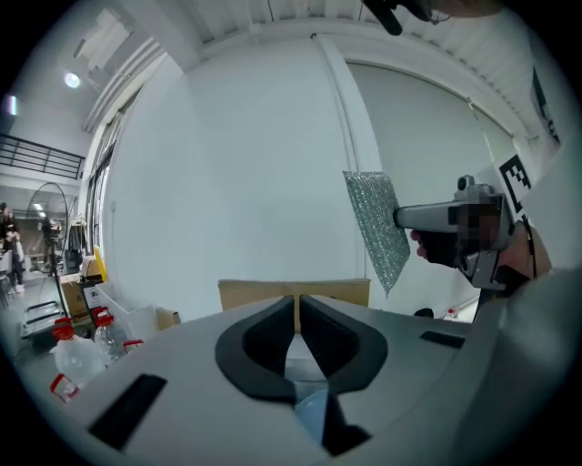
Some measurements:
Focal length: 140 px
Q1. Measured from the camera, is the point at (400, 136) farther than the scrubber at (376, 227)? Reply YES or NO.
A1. YES

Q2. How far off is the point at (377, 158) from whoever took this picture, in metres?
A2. approximately 0.46 metres

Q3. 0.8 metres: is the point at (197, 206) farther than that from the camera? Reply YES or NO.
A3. NO

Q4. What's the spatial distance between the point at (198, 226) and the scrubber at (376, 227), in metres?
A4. approximately 0.62 metres

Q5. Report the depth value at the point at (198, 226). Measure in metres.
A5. approximately 0.52 metres

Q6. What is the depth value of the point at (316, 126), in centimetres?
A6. approximately 49 centimetres

